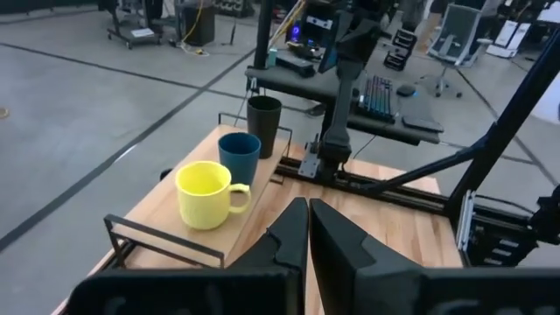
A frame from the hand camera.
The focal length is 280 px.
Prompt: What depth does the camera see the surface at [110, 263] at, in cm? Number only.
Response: 55.1

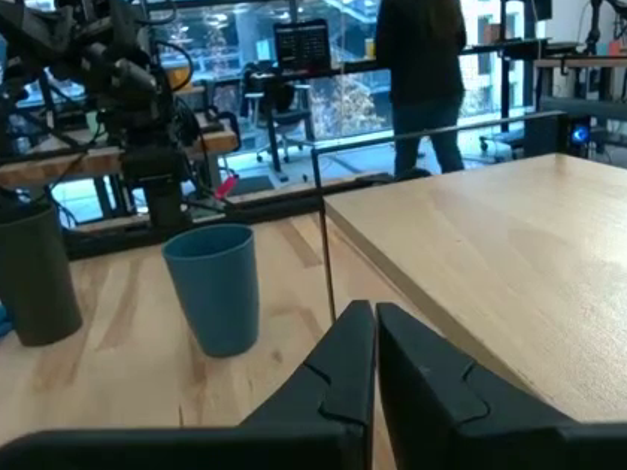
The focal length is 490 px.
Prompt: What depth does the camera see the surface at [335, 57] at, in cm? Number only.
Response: 471.9

